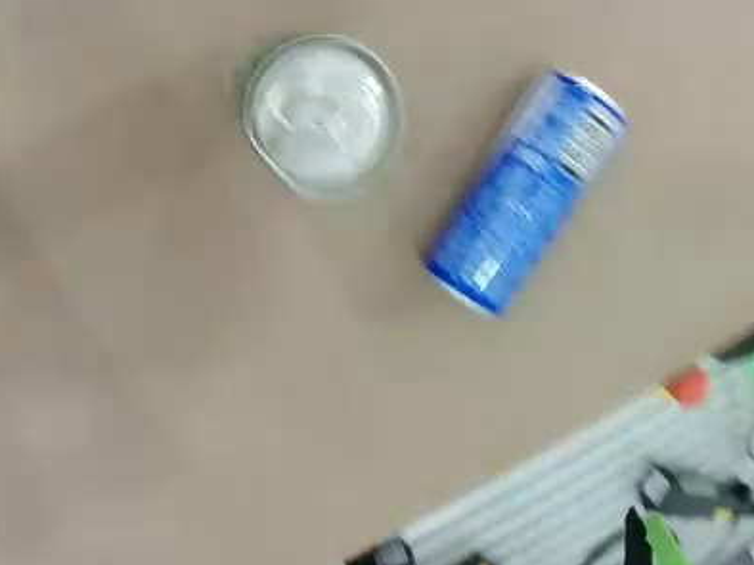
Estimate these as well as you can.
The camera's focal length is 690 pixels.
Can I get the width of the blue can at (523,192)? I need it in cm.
5.5 centimeters
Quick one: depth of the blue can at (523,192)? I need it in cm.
34.7 centimeters
